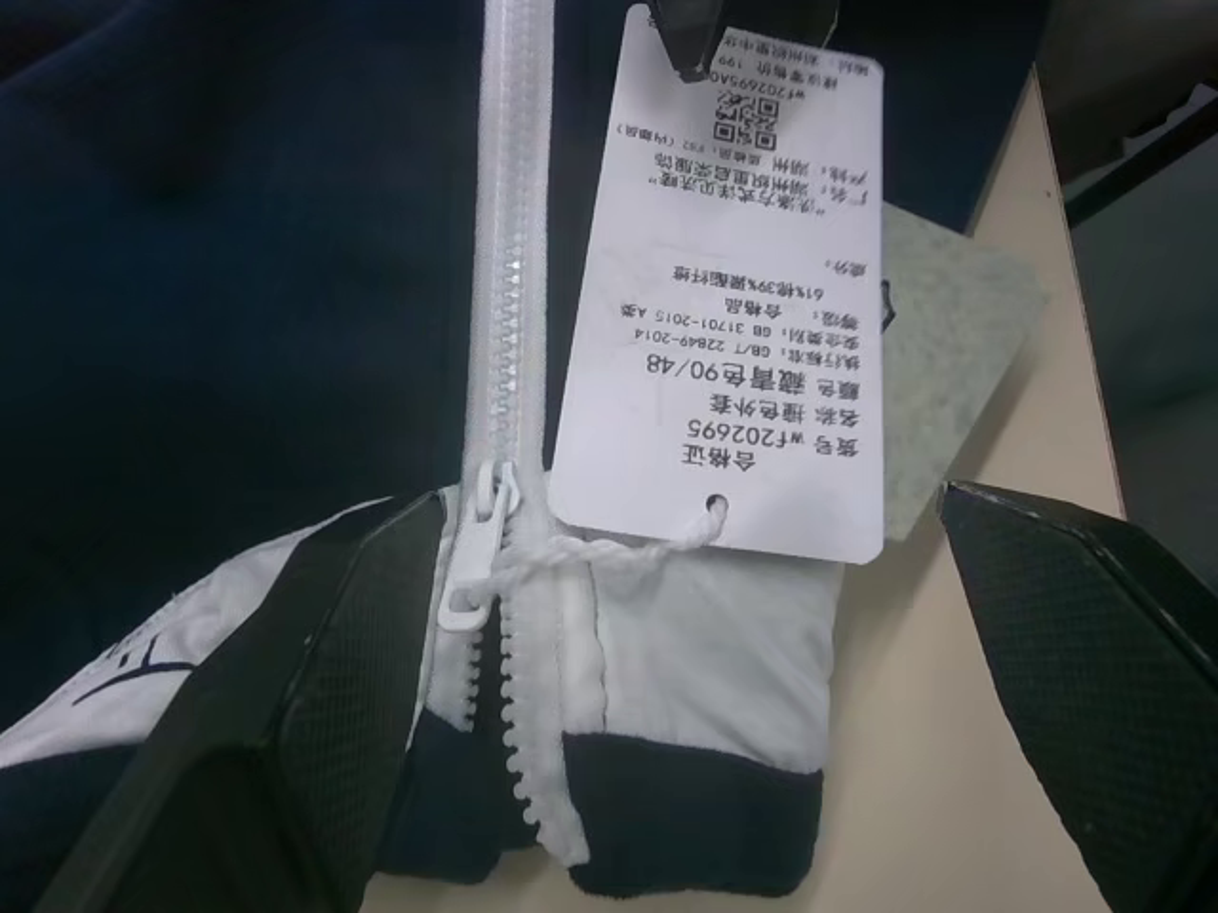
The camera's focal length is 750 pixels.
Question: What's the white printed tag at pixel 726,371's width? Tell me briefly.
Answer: Width-wise, the white printed tag at pixel 726,371 comes in at 59 mm.

